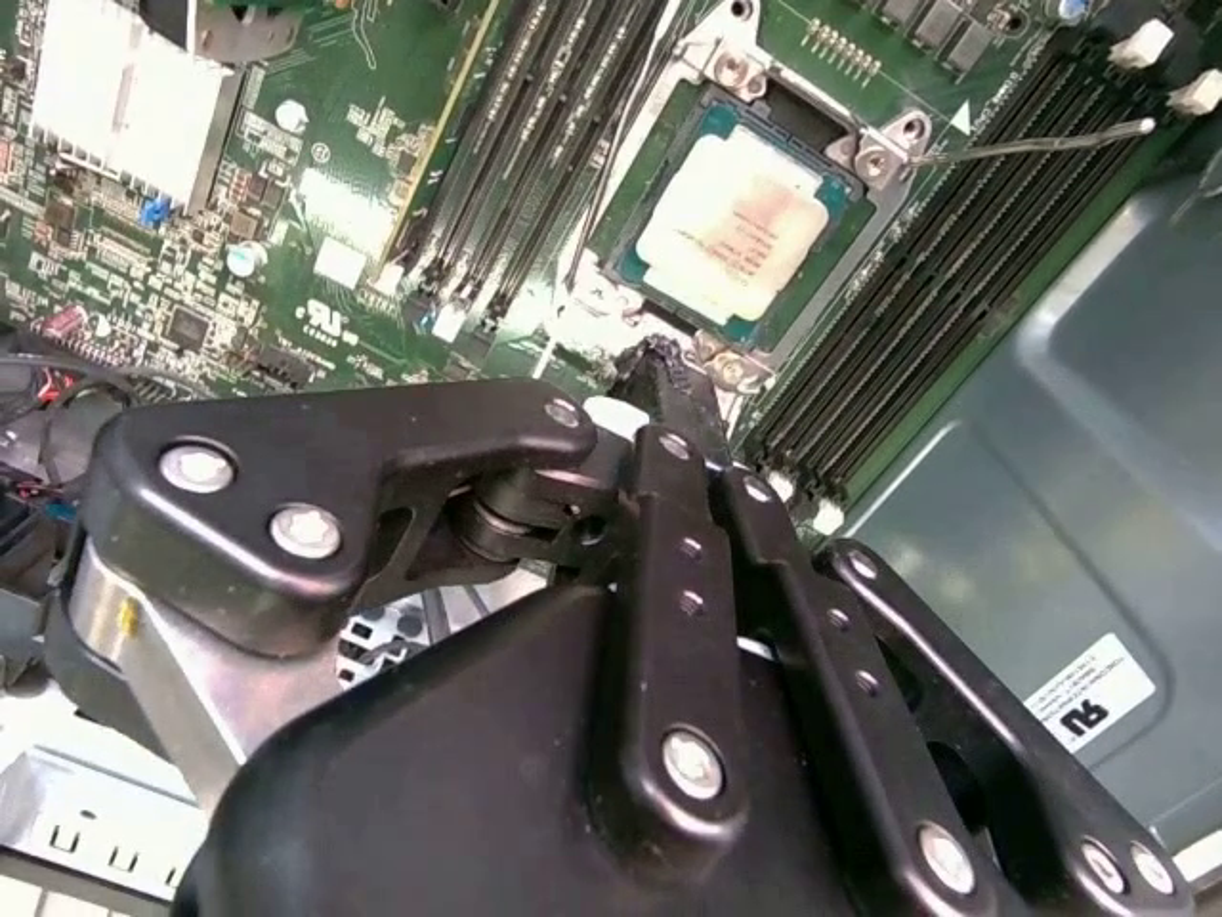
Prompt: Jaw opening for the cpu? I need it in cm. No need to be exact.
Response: ~4 cm

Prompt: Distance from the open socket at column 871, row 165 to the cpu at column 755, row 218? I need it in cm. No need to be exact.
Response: ~3 cm

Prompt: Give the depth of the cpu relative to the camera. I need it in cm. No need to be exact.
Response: ~21 cm

